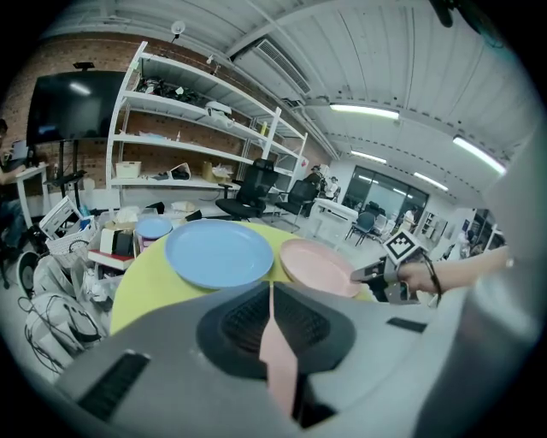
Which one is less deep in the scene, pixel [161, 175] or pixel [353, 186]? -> pixel [161, 175]
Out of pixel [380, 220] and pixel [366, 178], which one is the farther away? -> pixel [366, 178]
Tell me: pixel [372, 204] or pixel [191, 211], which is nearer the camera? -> pixel [191, 211]
